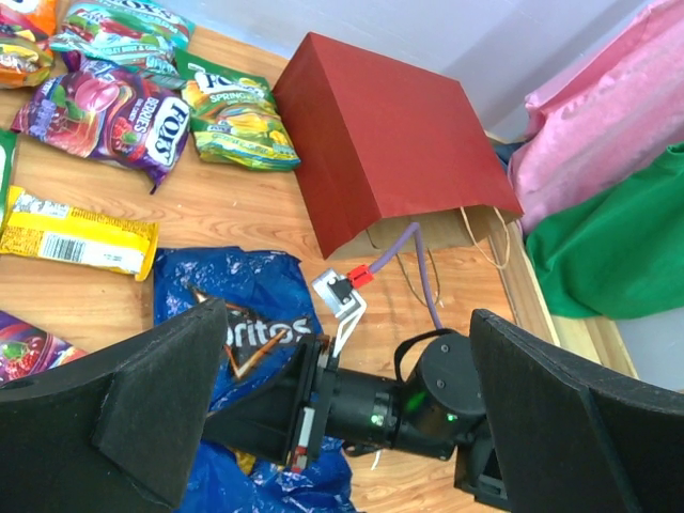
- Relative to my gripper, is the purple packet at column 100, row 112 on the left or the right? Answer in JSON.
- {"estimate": "left"}
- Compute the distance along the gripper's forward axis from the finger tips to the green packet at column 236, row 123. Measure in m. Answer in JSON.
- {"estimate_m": 0.367}
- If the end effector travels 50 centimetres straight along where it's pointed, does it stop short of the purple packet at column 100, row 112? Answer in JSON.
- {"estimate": false}
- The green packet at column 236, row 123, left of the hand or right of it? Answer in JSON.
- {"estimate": "left"}
